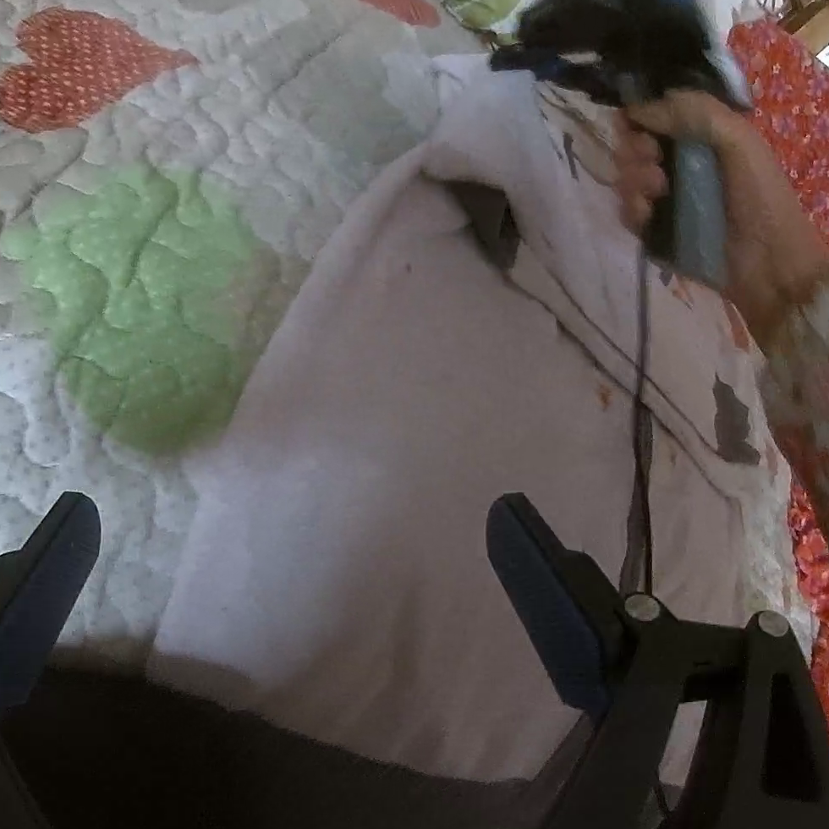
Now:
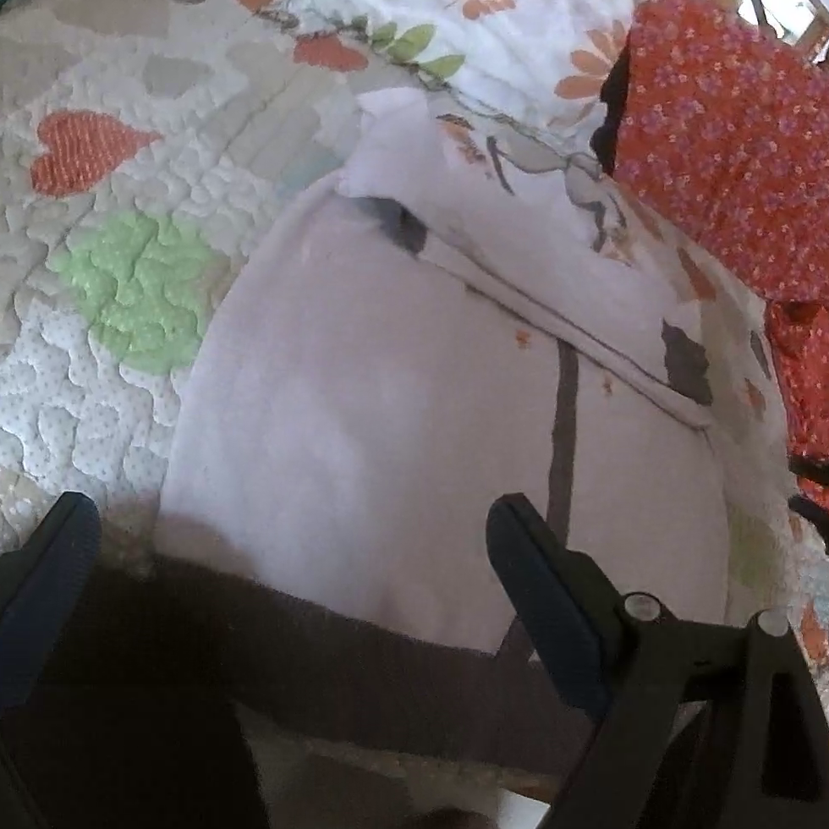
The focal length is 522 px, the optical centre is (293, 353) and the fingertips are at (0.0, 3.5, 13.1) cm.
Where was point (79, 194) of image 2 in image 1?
[64, 129]
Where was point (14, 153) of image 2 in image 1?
out of view
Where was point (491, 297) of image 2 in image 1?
[579, 340]
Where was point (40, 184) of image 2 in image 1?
[6, 109]
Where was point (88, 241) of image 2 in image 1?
[68, 212]
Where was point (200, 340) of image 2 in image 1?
[233, 401]
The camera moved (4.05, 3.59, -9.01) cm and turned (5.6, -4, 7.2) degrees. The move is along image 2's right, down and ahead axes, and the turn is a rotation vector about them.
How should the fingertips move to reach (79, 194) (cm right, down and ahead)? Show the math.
Match in image 1: (64, 129)
Lens distortion: noticeable, but triangulation still works here
Without the rotation = (64, 129) rotated by (-5.6, 4, -7.2) degrees = (92, 218)
Disparity in y = 218 − 194 = 24 px
Pixels from centre = 218 − 353 = -135 px
Depth = (focal length × move down − pixels from centre × move ahead) ÷ disparity = (522 × 3.59 − (-135) × (-9.01)) ÷ 24 = (1873.98 − 1216.35) ÷ 24 = 657.63 ÷ 24 = 27.4 cm
Right of the camera ≈ -12.3 cm
Down from the camera ≈ -9.2 cm
From the fingertips = (right, down, depth) − fingertips = (-12.3, -9.2, 27.4) − (0.0, 3.5, 13.1) = (-12.3, -12.7, 14.3) cm
Would closing now pinch that exact spot? no
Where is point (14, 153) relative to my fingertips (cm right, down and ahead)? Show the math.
Match in image 1: out of view, so can't triangulate
Depth ≈ 26.4 cm
Right of the camera ≈ -16.7 cm
Down from the camera ≈ -12.0 cm
From the fingertips = (right, down, depth) − fingertips = (-16.7, -12.0, 26.4) − (0.0, 3.5, 13.1) = (-16.7, -15.5, 13.3) cm
Would closing now pinch that exact spot? no
